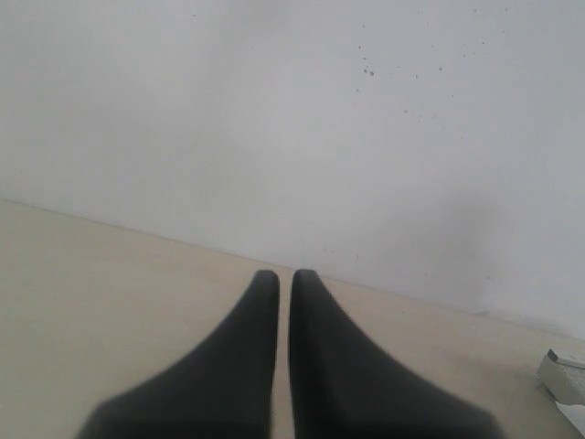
What's the range from the camera to point x=248, y=384 (centimetres)?
6.3 centimeters
From the camera, how far is point x=38, y=219 (centimetres)?
66.5 centimeters
between point x=207, y=345 and point x=228, y=278 which is further from camera
point x=228, y=278
How far off is point x=63, y=181 from whoever took this picture (centimetres)?
68.2 centimeters
Work out how far point x=335, y=165 is from the camera's viewpoint. (Unit: centimetres)
65.8 centimeters
